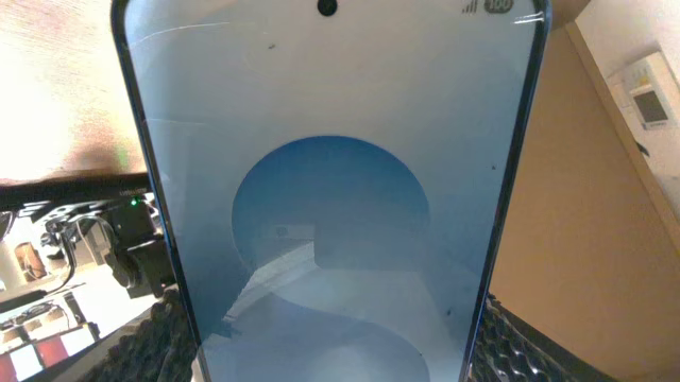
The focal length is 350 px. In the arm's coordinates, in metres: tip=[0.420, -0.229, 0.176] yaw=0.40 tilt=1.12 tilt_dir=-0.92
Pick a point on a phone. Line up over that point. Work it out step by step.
Phone: at (332, 110)
Going straight down, the gripper lands at: (337, 313)
Error right in the image ~ 0.020 m
Error up in the image ~ 0.030 m
Image right, in the arm's axes = (cos(yaw), sin(yaw)) = (cos(0.40), sin(0.40)) = (0.921, 0.389)
Image up, in the arm's axes = (-sin(yaw), cos(yaw)) = (-0.389, 0.921)
Move = error right * image right + error up * image up = 0.020 * (0.921, 0.389) + 0.030 * (-0.389, 0.921) = (0.007, 0.035) m
Target = tip + move = (0.420, -0.229) + (0.007, 0.035) = (0.427, -0.194) m
Distance to move = sqrt(0.007**2 + 0.035**2) = 0.036 m
Lined up to begin with (within 0.02 m)? 0.036 >= 0.02, so no
